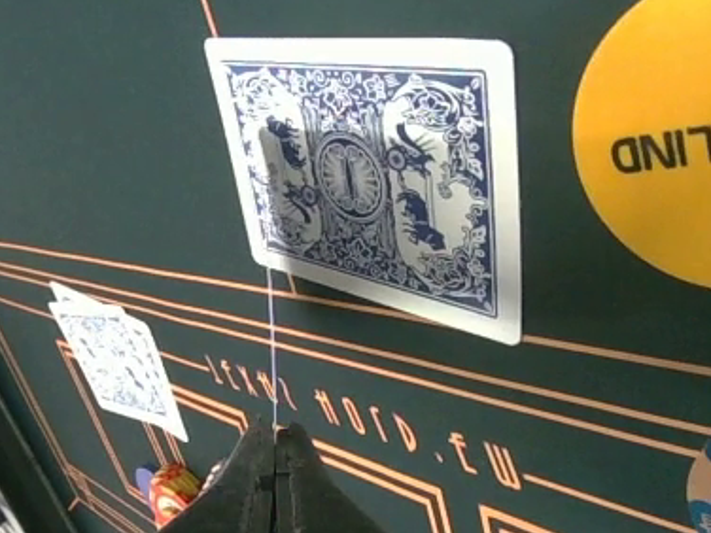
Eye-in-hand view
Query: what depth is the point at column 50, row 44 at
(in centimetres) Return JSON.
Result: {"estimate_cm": 24.5}
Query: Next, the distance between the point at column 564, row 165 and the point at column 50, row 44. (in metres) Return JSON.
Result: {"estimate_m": 0.184}
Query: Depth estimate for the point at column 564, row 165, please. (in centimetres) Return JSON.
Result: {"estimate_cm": 13.6}
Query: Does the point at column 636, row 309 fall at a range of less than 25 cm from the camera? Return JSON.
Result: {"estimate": true}
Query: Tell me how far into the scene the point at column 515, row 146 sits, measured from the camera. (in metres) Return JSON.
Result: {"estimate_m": 0.141}
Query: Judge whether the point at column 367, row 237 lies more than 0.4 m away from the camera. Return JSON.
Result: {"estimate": false}
